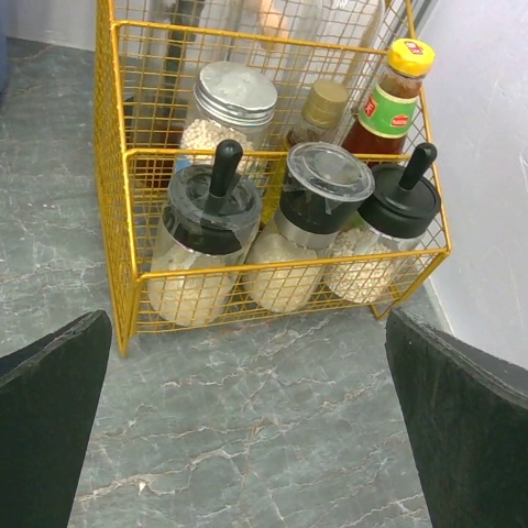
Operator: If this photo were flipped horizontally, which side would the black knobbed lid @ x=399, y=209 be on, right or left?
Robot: left
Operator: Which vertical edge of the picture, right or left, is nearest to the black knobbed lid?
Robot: right
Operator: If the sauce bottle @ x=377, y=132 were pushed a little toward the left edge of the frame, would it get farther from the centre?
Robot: no
